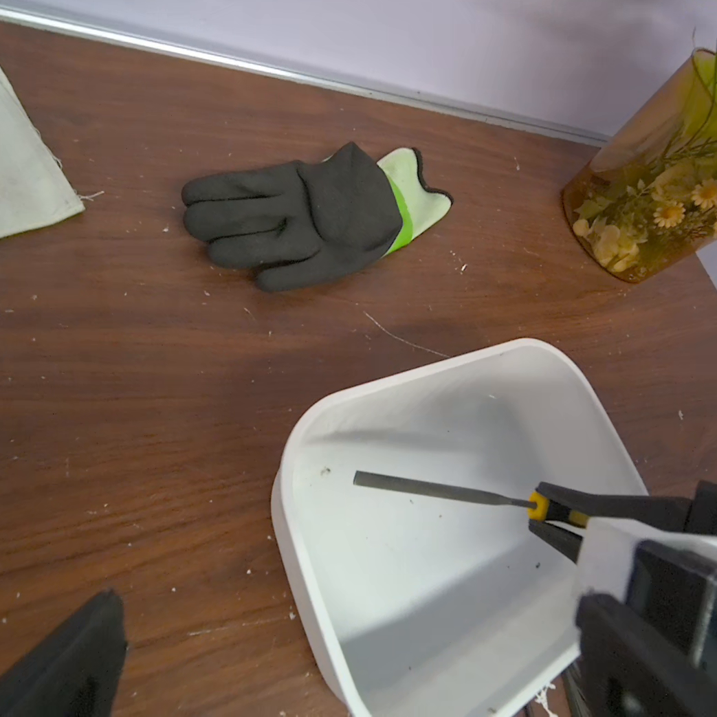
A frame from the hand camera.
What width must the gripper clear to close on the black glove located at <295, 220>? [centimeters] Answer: 9.8
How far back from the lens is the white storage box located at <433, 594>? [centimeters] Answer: 28.9
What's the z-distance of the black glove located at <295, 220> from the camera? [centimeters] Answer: 34.7
